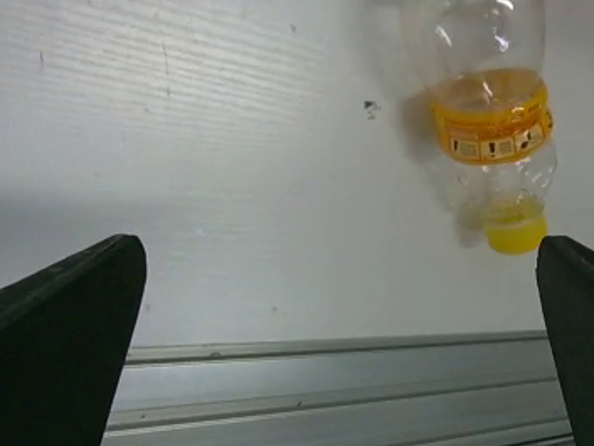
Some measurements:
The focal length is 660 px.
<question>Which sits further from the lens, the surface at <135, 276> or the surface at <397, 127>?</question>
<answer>I'd go with the surface at <397, 127>.</answer>
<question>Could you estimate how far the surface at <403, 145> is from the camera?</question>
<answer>The surface at <403, 145> sits about 321 millimeters away.</answer>
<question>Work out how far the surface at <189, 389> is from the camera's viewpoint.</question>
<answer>About 294 millimeters from the camera.</answer>
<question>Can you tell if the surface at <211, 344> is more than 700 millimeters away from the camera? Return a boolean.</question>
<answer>False</answer>
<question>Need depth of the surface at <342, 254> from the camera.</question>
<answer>Estimated at 316 millimeters.</answer>
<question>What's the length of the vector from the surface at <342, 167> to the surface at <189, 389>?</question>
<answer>Roughly 119 millimeters.</answer>
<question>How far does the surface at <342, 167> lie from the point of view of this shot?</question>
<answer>The depth is 307 millimeters.</answer>
